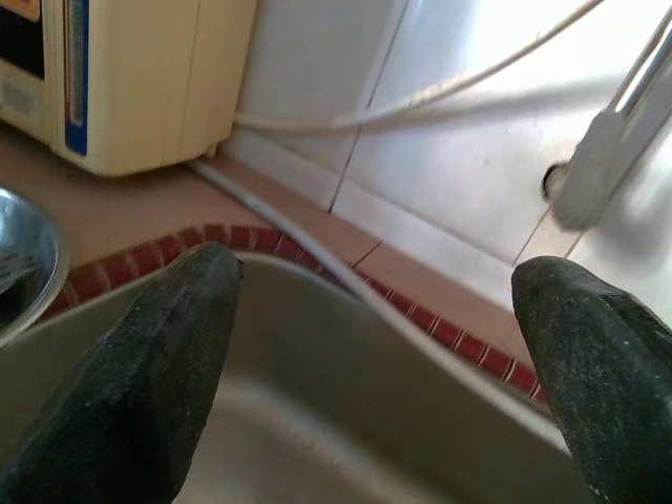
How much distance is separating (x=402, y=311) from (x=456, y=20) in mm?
218

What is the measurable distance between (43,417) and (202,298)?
0.029 m

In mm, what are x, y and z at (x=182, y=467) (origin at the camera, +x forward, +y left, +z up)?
(70, 26, -38)

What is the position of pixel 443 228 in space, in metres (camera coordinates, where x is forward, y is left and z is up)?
(0.354, -0.093, 0.014)

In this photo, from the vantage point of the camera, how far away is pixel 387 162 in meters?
0.356

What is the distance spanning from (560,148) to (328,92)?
0.191m

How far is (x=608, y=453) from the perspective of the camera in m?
0.066

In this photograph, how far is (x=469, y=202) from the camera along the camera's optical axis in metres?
0.338

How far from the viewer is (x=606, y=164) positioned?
0.233 metres

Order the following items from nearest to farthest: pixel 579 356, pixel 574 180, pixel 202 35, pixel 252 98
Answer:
1. pixel 579 356
2. pixel 574 180
3. pixel 202 35
4. pixel 252 98

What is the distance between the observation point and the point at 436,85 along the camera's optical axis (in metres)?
0.322

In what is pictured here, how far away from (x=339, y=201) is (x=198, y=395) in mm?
321

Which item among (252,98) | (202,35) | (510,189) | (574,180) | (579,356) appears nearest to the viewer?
(579,356)

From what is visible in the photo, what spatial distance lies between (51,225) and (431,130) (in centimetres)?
26.6

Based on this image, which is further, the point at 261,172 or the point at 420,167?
the point at 261,172

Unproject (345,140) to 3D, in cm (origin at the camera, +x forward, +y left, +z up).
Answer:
(36.5, -1.0, 9.2)

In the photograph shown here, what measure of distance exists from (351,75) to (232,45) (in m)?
0.099

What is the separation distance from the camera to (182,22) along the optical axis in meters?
0.264

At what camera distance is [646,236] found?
295 millimetres

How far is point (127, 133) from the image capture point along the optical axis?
27.0cm

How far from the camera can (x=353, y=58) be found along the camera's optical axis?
1.125 feet

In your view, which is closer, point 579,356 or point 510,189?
point 579,356

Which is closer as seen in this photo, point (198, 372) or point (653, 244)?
point (198, 372)
